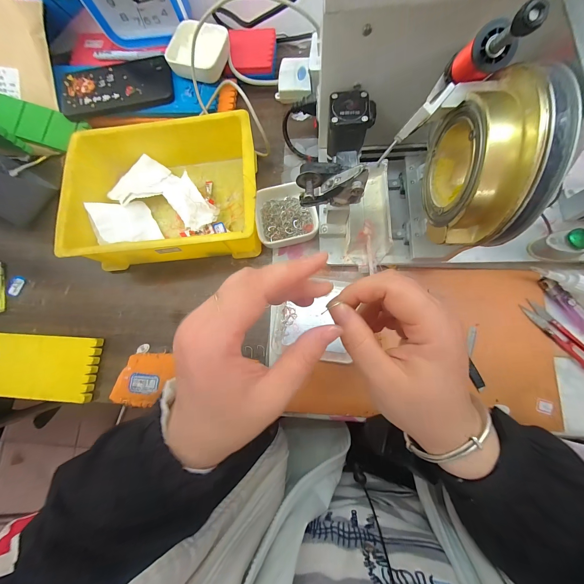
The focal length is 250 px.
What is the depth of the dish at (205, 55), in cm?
38.3
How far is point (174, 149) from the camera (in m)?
0.307
